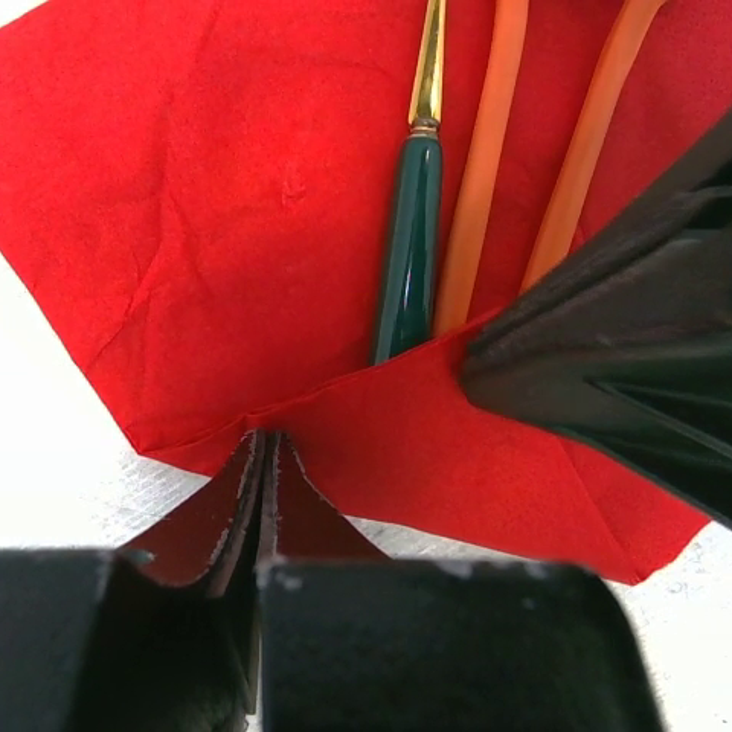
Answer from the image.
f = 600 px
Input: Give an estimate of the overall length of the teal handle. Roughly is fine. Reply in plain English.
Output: Looks like 0.05m.
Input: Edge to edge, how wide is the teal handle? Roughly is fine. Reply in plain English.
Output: My estimate is 0.01m.
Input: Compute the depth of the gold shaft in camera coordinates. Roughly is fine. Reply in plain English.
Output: 0.14m, roughly.
